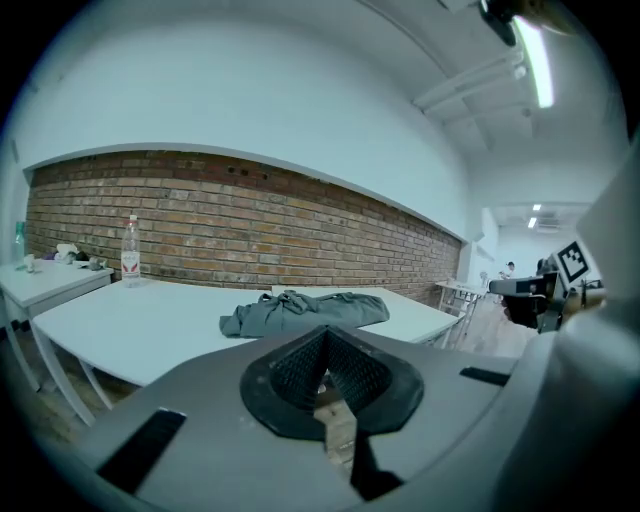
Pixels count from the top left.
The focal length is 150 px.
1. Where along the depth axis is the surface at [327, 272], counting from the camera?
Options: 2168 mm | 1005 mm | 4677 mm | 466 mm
1005 mm
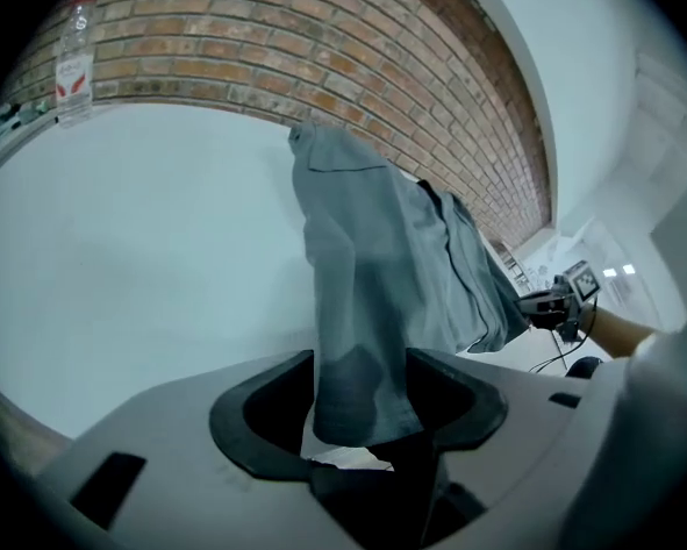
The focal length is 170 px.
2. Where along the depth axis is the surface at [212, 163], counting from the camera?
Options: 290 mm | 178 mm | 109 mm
178 mm
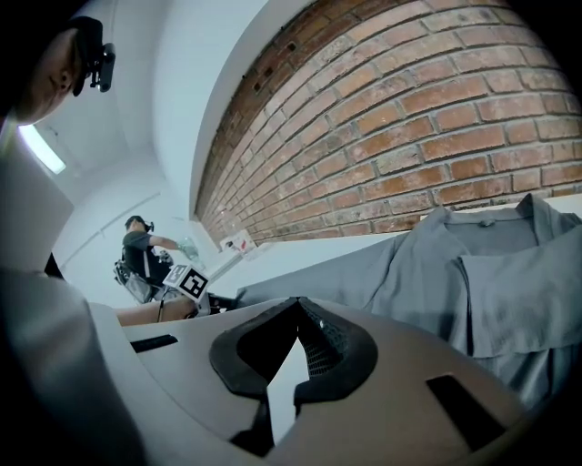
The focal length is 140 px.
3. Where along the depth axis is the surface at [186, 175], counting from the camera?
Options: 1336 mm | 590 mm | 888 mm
888 mm
